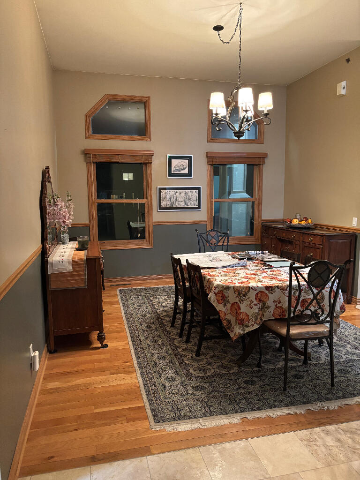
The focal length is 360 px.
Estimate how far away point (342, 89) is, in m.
5.051
